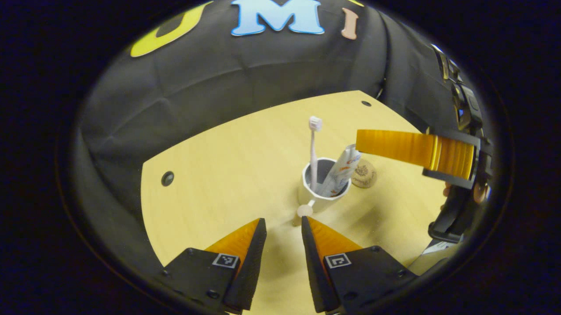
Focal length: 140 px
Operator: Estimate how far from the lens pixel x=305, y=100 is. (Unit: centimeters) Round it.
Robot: Roughly 56 cm
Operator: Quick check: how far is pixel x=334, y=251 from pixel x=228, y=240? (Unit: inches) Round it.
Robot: Roughly 3 in
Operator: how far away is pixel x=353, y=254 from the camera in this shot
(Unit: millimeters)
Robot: Roughly 60 mm
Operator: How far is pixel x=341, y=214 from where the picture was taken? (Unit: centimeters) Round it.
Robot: Roughly 26 cm
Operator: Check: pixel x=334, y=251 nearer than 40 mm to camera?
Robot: No
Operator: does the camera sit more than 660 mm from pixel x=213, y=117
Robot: No
